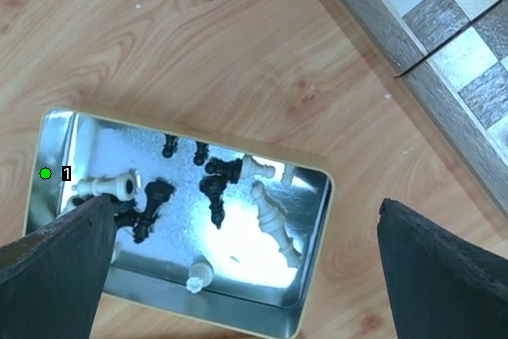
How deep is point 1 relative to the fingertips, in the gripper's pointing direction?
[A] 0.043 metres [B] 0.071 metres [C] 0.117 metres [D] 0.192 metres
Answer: C
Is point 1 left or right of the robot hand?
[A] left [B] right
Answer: A
